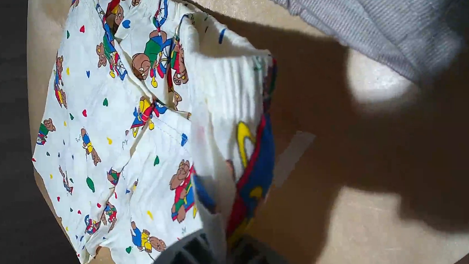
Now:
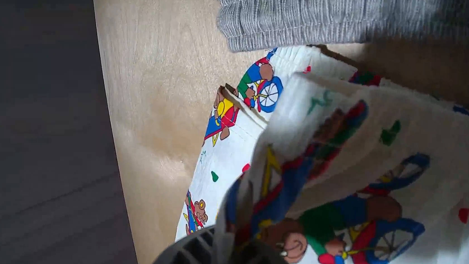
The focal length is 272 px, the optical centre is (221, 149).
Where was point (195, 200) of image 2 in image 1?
[58, 55]
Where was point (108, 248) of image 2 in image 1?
[21, 125]
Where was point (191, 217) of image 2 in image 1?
[56, 71]
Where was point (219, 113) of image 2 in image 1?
out of view
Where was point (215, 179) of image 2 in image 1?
[67, 36]
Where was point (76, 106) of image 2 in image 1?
out of view
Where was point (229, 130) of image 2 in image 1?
out of view
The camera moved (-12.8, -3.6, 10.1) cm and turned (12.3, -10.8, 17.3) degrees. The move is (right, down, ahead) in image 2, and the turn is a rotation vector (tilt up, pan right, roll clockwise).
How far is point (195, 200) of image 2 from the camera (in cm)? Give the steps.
In image 1: (58, 55)
Lens distortion: too large to triangulate
Depth ≈ 26.2 cm
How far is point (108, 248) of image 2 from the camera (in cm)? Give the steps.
In image 1: (21, 125)
Lens distortion: too large to triangulate
Depth ≈ 104.3 cm
